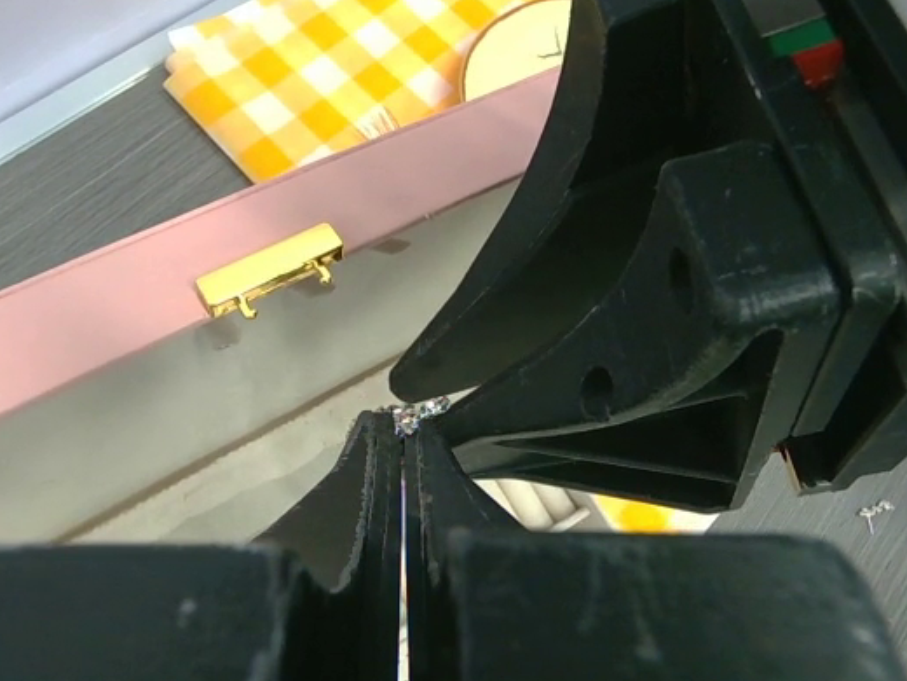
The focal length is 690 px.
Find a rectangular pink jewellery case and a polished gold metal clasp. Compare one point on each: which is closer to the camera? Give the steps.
Rectangular pink jewellery case: pixel (0, 454), depth ~ 16.2 cm
Polished gold metal clasp: pixel (229, 288), depth ~ 14.1 cm
Compare the depths: 14.1 < 16.2
Closer to the camera: polished gold metal clasp
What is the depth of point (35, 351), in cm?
13.5
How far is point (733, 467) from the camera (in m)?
0.133
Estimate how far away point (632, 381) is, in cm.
10.1
